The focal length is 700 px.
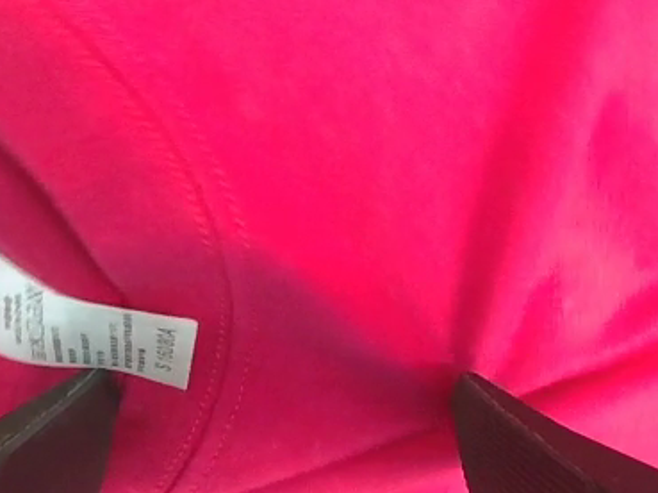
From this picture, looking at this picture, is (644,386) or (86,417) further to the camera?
(644,386)

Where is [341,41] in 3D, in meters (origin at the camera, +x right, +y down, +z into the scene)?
(0.002, -0.033, 0.116)

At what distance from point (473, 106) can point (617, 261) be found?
0.044 metres

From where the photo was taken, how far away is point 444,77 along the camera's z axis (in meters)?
0.121

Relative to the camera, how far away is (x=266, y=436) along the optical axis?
0.143m

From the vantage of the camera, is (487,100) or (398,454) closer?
(487,100)

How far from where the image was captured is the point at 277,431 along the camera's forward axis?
143 millimetres

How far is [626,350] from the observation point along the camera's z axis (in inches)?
5.86

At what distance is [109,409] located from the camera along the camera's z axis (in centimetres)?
13.9

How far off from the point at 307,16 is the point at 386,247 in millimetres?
43

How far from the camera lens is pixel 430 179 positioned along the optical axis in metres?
0.128

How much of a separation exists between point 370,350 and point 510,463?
0.122 ft

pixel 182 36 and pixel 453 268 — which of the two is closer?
pixel 182 36

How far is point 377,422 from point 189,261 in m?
0.053

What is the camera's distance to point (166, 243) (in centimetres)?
12.4

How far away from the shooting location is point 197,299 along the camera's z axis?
0.130 meters

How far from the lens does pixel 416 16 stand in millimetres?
116

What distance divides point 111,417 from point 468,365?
74 millimetres

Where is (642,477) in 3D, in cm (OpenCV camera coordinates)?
(4.0, 2.9, 8.9)

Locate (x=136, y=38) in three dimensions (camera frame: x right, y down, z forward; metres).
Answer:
(-0.031, -0.033, 0.113)
